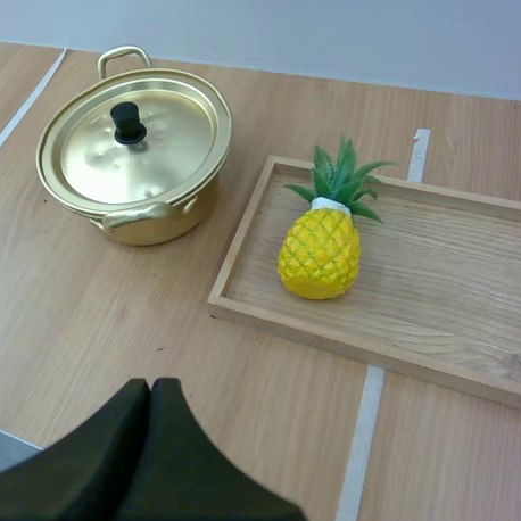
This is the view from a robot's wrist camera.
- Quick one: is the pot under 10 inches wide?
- Yes.
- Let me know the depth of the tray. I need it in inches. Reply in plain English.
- The distance between the lens and the tray is 12.9 inches.
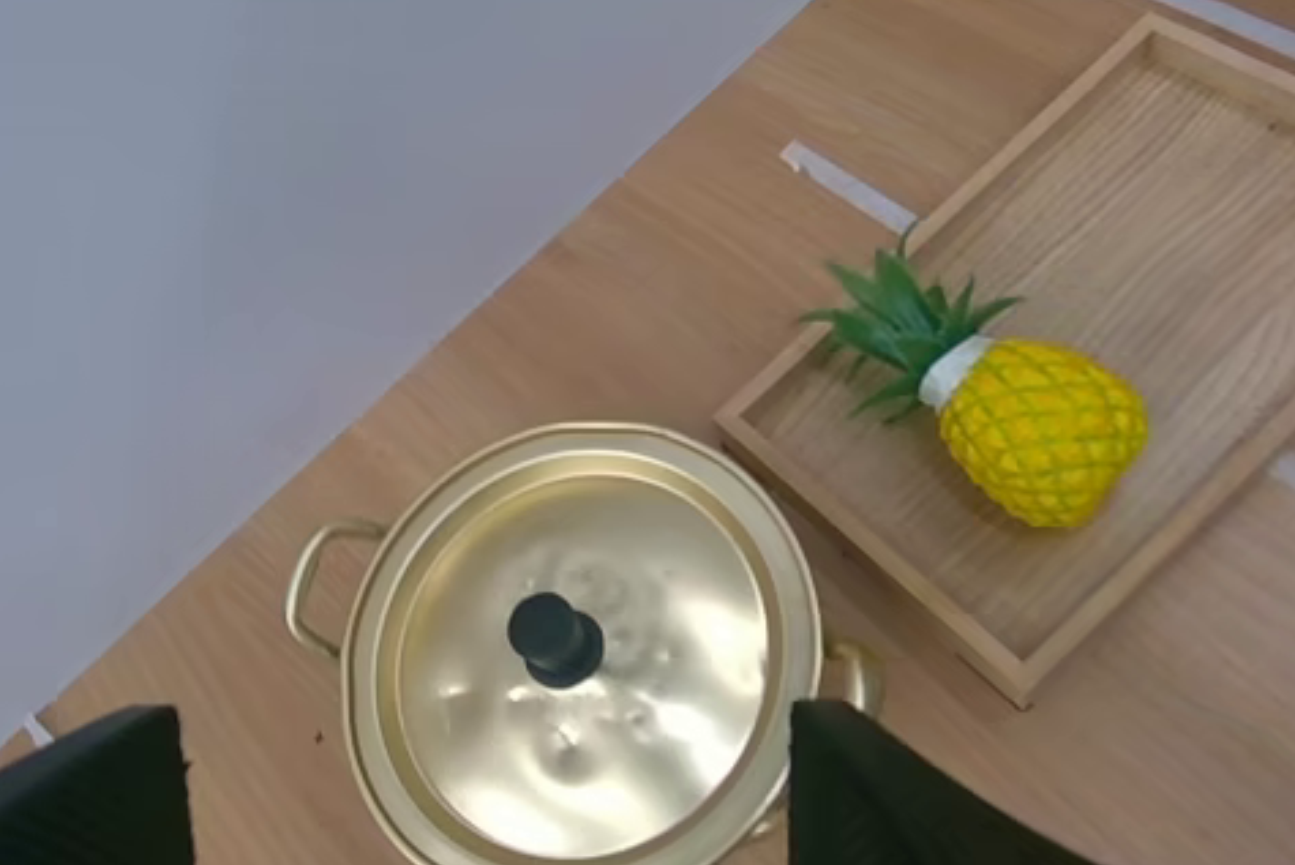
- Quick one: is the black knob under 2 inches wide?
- Yes.
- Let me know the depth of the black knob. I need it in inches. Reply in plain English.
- The distance between the lens and the black knob is 13.2 inches.
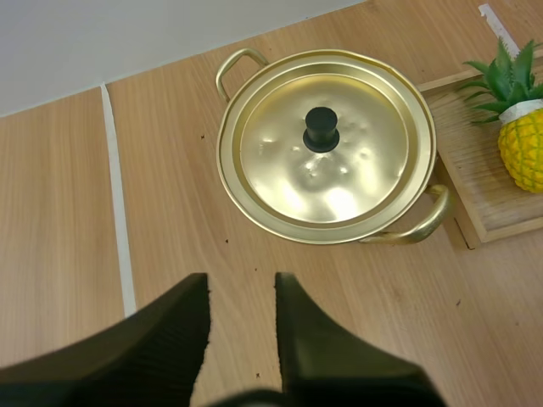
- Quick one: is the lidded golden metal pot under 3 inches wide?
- No.
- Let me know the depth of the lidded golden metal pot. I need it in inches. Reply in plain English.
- The distance between the lens and the lidded golden metal pot is 10.6 inches.
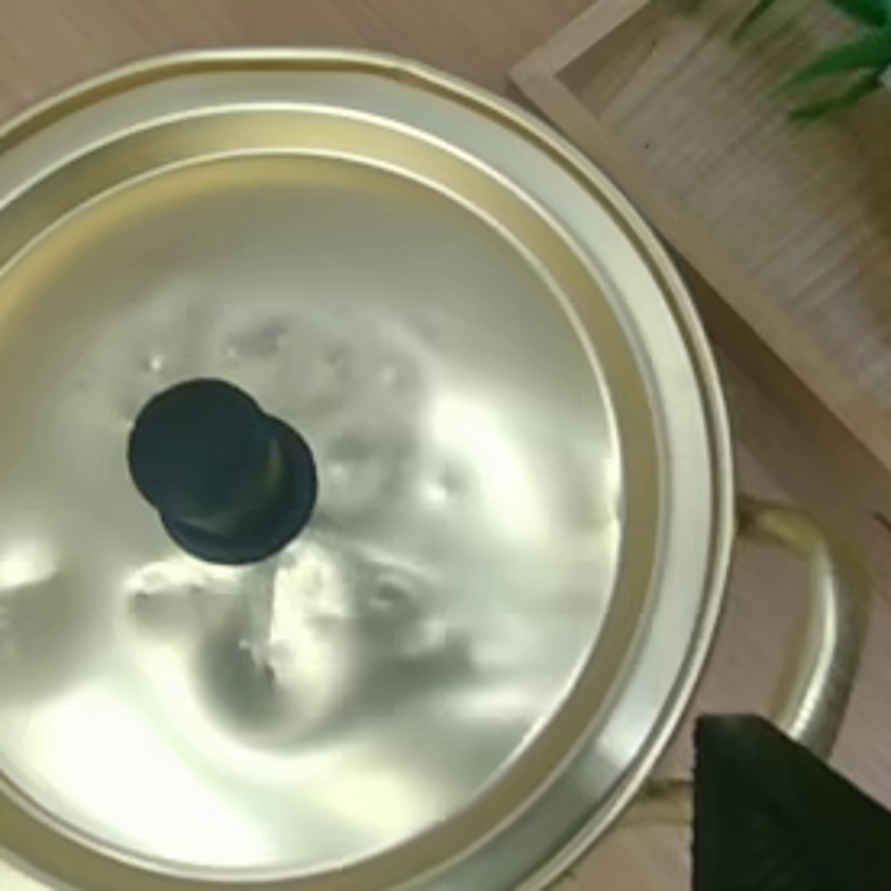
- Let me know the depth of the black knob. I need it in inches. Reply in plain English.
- The distance between the lens and the black knob is 7.7 inches.
